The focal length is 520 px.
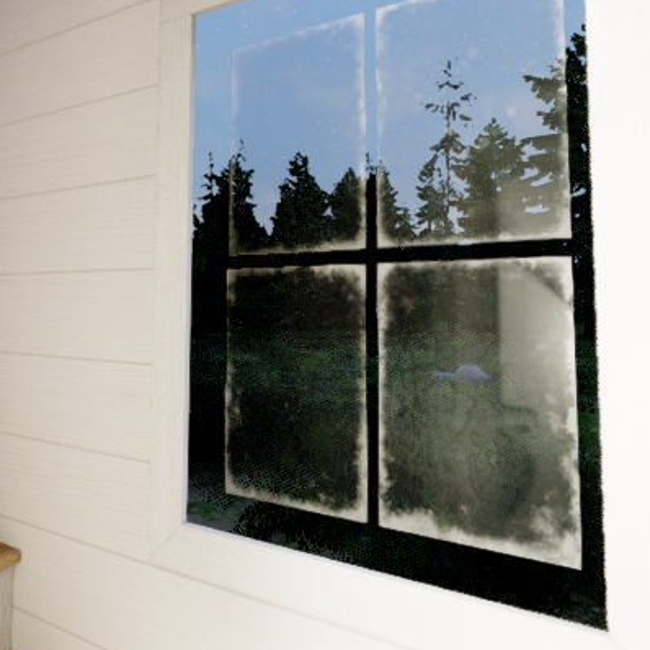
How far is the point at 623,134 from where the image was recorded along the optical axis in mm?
735

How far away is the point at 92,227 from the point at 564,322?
69.6 m

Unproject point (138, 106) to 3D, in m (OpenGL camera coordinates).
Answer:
(-0.46, 0.54, -1.21)

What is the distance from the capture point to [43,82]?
138 centimetres

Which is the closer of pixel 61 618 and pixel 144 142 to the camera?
pixel 144 142

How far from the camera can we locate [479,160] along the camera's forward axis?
52160mm

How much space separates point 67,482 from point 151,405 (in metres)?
0.37

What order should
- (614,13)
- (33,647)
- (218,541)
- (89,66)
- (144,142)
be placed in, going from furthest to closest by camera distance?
1. (33,647)
2. (89,66)
3. (144,142)
4. (218,541)
5. (614,13)

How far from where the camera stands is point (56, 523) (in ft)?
4.52

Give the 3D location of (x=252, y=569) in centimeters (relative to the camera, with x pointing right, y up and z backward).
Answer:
(-14, -46, -107)

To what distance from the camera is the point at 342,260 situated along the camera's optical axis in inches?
2337

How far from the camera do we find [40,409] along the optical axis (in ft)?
4.60

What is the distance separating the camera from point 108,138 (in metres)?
1.26

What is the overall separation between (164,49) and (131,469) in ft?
3.20

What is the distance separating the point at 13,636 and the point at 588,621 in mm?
5144

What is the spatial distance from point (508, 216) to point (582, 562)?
1959 inches

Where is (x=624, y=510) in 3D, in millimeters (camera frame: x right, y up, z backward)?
(417, -251, -768)

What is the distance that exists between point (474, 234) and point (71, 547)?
53538 millimetres

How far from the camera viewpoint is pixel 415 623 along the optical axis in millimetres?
921

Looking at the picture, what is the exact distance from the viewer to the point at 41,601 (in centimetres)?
141

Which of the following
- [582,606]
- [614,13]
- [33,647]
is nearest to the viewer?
[614,13]

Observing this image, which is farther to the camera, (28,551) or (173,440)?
(28,551)
